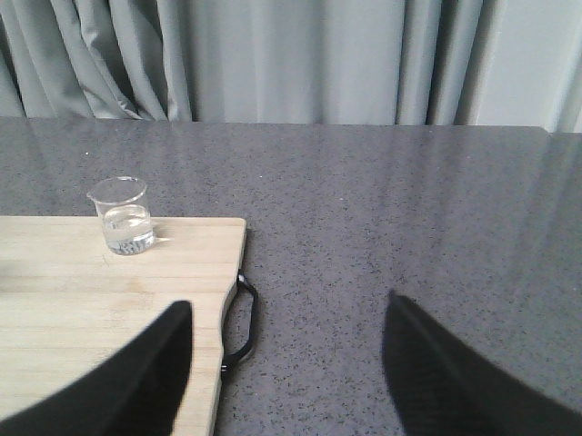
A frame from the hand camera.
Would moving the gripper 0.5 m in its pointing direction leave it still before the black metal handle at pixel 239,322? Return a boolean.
false

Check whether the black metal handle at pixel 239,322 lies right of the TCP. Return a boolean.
false

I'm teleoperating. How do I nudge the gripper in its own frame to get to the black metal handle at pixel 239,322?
left: 0.044 m; down: 0.154 m; forward: 0.225 m

